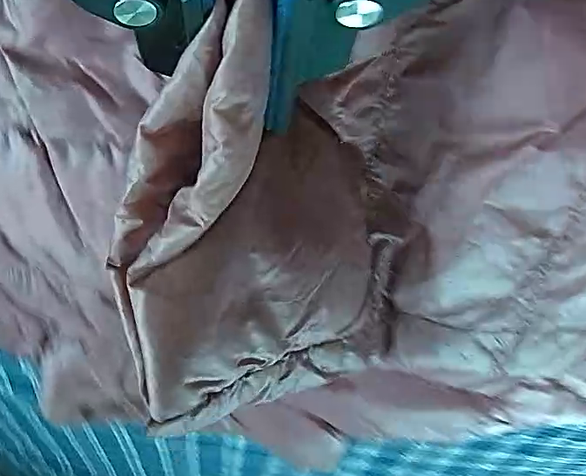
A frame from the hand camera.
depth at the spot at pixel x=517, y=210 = 0.152 m
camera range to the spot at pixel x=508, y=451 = 0.345 m
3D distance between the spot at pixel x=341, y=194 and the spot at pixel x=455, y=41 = 0.049 m
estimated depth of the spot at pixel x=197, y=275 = 0.110 m
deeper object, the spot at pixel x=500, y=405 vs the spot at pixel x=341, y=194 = the spot at pixel x=500, y=405
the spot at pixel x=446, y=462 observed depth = 0.374 m
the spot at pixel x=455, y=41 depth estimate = 0.122 m
